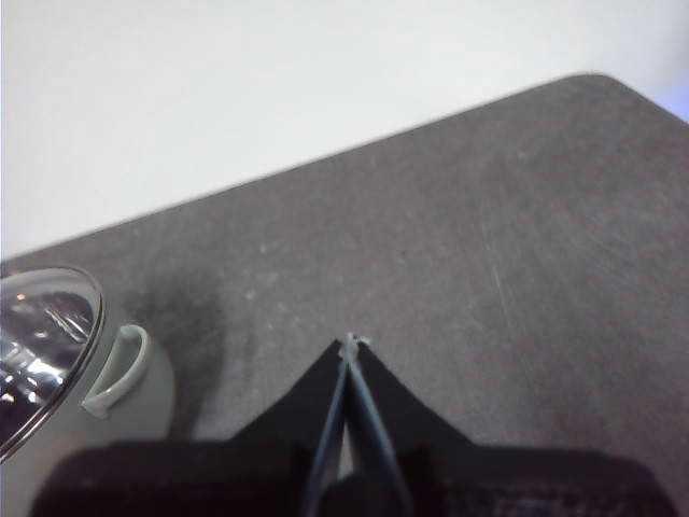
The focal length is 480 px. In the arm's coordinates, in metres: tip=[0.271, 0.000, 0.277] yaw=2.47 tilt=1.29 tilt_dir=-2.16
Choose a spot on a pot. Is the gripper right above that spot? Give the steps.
Pot: at (87, 381)
Spot straight below the gripper: below the image
Gap right in the image ≈ -0.233 m
Gap up in the image ≈ 0.132 m
Image right, in the arm's axes = (cos(yaw), sin(yaw)) = (cos(2.47), sin(2.47)) = (-0.783, 0.622)
Image up, in the arm's axes = (-sin(yaw), cos(yaw)) = (-0.622, -0.783)
Move = gap right * image right + gap up * image up = -0.233 * (-0.783, 0.622) + 0.132 * (-0.622, -0.783) = (0.100, -0.248) m
Goal = tip + move = (0.271, 0.000) + (0.100, -0.248) = (0.371, -0.248) m
Length of the move = sqrt(0.100^2 + (-0.248)^2) = 0.267 m
Lined up (within 0.02 m)? 0.267 >= 0.02, so no
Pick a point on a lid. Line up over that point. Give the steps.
Lid: at (51, 306)
Spot straight below the gripper: below the image
Gap right in the image ≈ -0.337 m
Gap up in the image ≈ 0.248 m
Image right, in the arm's axes = (cos(yaw), sin(yaw)) = (cos(2.47), sin(2.47)) = (-0.783, 0.622)
Image up, in the arm's axes = (-sin(yaw), cos(yaw)) = (-0.622, -0.783)
Move = gap right * image right + gap up * image up = -0.337 * (-0.783, 0.622) + 0.248 * (-0.622, -0.783) = (0.110, -0.404) m
Goal = tip + move = (0.271, 0.000) + (0.110, -0.404) = (0.381, -0.404) m
Length of the move = sqrt(0.110^2 + (-0.404)^2) = 0.419 m
Already lined up (within 0.02 m)? 0.419 >= 0.02, so no
